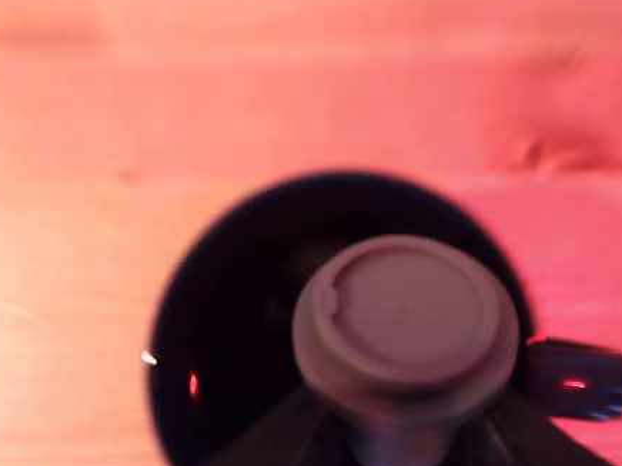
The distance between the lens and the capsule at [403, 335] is 3.6 in.
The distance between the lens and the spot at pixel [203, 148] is 8.9 in.
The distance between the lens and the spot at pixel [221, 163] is 8.9 in.
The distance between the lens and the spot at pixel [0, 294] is 8.9 in.
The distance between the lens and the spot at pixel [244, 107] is 8.9 in.
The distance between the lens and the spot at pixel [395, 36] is 8.9 in.
